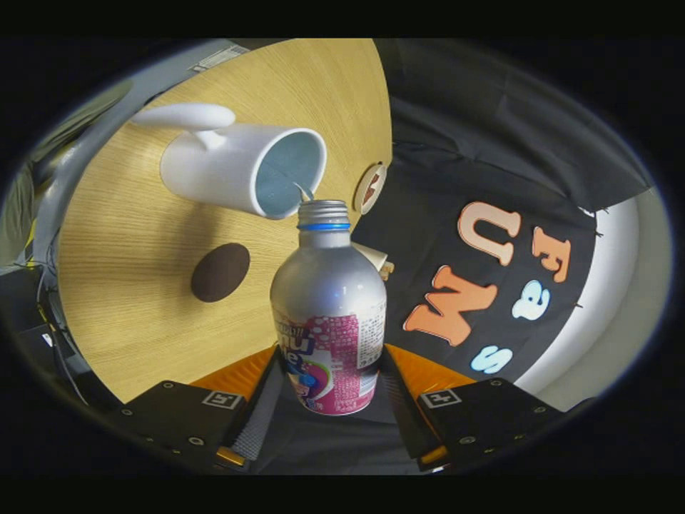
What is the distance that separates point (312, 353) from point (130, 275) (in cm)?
16.5

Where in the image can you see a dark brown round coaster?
(220,272)

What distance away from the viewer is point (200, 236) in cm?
19.6

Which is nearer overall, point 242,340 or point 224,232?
point 224,232

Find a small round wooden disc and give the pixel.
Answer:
(371, 188)

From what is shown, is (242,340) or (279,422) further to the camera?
(279,422)

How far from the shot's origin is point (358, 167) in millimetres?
544

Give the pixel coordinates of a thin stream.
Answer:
(304, 191)

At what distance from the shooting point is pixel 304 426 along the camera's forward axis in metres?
0.713

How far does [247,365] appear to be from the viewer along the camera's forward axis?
0.357ft

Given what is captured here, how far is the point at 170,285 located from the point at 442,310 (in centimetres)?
89.0

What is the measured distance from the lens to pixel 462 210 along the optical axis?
2.736 ft

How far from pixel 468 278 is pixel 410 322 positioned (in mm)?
310

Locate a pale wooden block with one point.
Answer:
(387, 270)

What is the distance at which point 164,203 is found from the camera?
139 mm

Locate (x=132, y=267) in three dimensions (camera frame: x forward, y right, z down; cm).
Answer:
(12.7, -17.0, 0.9)

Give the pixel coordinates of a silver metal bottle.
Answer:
[330, 307]

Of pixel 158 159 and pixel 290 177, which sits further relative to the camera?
pixel 290 177

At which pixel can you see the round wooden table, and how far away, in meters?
[148, 300], 0.153 meters

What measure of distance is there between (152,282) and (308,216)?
0.546 feet

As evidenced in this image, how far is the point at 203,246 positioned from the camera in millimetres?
206

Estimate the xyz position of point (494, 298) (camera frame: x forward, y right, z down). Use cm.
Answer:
(79.8, 64.8, 19.3)

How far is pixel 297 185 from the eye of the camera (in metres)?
0.181
